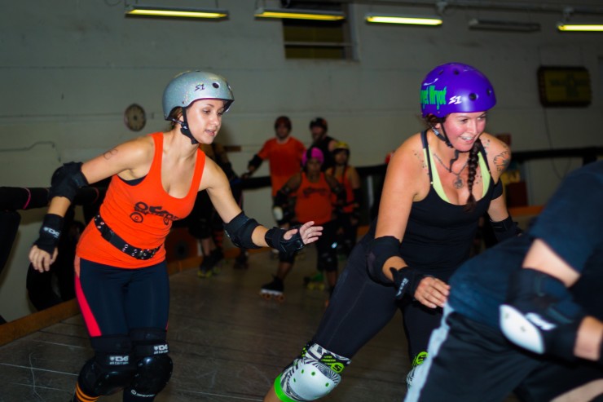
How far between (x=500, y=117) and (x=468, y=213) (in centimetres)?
1001

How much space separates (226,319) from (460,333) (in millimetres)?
3862

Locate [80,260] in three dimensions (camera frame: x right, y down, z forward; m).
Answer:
(-0.91, 0.24, 2.88)

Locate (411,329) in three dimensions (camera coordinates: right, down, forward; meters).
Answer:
(0.43, 0.50, 2.75)

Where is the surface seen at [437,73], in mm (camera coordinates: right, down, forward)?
(482, -452, 2490)

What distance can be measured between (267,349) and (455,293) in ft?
9.81

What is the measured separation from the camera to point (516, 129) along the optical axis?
12.1 m

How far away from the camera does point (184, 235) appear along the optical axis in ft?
26.1

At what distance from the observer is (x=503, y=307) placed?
1550 millimetres

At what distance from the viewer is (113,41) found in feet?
28.3

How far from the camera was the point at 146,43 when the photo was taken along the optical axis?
8.87 meters

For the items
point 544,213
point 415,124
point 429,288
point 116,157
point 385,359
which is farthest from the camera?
point 415,124

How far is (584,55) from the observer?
42.2 ft

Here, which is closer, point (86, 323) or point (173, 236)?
point (86, 323)

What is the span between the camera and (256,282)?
6996 mm

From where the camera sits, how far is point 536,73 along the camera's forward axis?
12406 millimetres

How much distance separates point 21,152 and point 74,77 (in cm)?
112

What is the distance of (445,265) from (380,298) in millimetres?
299

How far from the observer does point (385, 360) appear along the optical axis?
174 inches

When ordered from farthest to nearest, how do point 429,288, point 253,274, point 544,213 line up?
point 253,274 → point 429,288 → point 544,213

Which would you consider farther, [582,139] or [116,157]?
[582,139]

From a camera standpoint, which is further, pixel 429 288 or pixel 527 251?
pixel 429 288

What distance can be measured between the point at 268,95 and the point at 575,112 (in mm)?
6186
